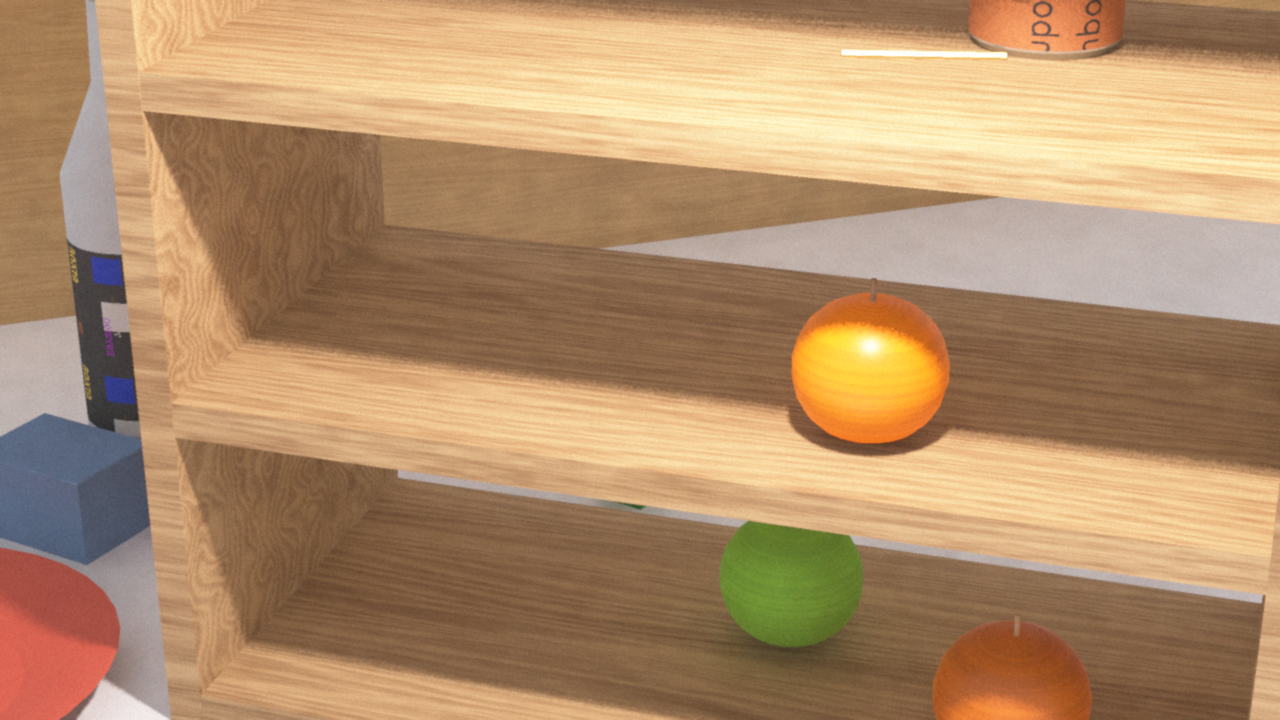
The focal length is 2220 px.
Input: Tell me how far into the scene point column 177, row 611 sits, measured from the camera. Roughly is fine.
Output: Roughly 103 centimeters.
Input: How far does the camera sit from the box at column 71, row 488? Roughly is fine.
Output: Roughly 118 centimeters.
Input: Where along the depth axis is point column 82, row 676, counting from the camera? Roughly is fine.
Output: Roughly 106 centimeters.
Input: how far point column 878, row 386 from the box at column 71, row 488
Roughly is fine.
Output: Roughly 49 centimeters.
Input: Can you tell me which is farther away, point column 495, row 210 or point column 401, row 636?
Output: Point column 495, row 210.
